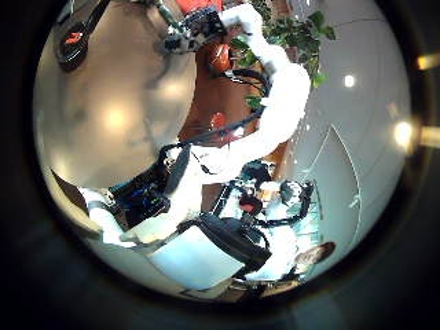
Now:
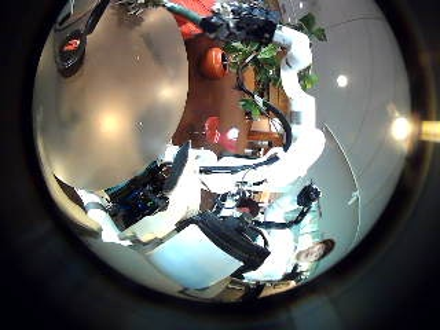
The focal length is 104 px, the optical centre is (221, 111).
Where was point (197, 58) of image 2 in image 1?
[204, 54]
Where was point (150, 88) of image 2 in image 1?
[155, 85]
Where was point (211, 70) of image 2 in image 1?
[217, 67]
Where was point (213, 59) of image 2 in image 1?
[220, 56]
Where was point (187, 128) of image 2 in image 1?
[194, 124]
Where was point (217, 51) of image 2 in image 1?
[225, 47]
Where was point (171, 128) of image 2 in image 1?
[176, 126]
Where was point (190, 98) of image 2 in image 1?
[197, 94]
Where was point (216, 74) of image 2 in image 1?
[223, 71]
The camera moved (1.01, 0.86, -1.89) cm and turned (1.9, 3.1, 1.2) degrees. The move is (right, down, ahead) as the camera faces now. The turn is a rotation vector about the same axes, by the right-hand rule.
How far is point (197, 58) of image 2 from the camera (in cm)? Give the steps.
In image 1: (204, 54)
Lens distortion: too large to triangulate
Estimated depth: about 196.1 cm
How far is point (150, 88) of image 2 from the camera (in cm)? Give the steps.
In image 1: (155, 85)
Lens distortion: too large to triangulate
Estimated depth: about 38.4 cm
